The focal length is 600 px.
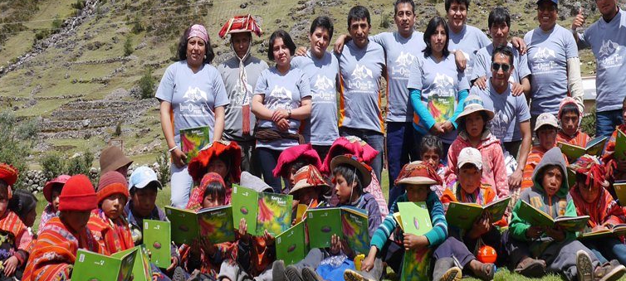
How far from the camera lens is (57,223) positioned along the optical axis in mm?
4423

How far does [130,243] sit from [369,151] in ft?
8.71

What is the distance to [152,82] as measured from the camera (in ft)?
226

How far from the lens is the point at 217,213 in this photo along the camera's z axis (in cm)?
541

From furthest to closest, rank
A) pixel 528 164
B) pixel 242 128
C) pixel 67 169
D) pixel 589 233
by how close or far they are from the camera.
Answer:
pixel 67 169
pixel 242 128
pixel 528 164
pixel 589 233

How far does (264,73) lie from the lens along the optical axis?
24.6 feet

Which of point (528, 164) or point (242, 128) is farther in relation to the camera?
point (242, 128)

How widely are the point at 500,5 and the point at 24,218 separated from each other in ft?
241

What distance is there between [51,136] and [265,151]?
57154mm

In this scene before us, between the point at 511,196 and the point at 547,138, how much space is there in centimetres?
95

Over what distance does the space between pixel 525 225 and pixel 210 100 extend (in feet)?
12.6

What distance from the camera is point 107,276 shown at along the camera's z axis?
414 cm

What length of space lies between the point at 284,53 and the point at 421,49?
170 centimetres

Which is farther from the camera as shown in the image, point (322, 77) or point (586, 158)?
point (322, 77)

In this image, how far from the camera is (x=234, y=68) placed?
782 cm

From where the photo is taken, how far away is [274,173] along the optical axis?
689 centimetres

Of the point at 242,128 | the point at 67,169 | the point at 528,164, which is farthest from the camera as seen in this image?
the point at 67,169

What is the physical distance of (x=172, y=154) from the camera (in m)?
6.76

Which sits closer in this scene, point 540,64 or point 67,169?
point 540,64

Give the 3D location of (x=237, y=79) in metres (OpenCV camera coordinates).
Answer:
(-0.96, -0.77, 7.70)

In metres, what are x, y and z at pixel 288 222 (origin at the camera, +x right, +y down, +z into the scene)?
(-0.24, 0.81, 5.89)

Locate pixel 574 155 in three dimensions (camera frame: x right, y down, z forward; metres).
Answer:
(2.71, 0.15, 6.09)

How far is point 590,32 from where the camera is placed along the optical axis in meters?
7.27
